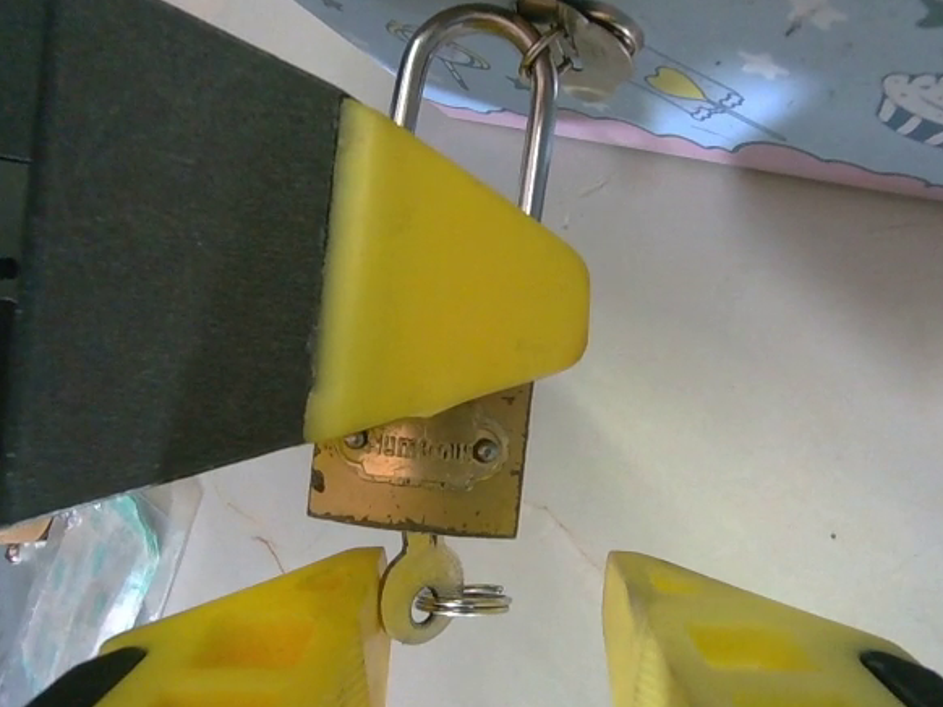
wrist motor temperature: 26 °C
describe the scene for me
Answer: A brass padlock with a key in it hangs by its long shackle from a metal latch on a pale blue item decorated with stars and sweets. Yellow gripper fingers surround it, one of them covering part of the lock body. Behind it is a plain off-white surface, with some clear plastic at the lower left.
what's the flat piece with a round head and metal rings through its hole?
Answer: It's a key, sitting in the bottom of the lock.
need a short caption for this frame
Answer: Yellow gripper fingers around a brass padlock hanging from a latch.
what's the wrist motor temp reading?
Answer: The wrist motor is reading 26 °C.
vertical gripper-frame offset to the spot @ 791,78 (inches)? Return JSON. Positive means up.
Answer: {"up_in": 2.7}
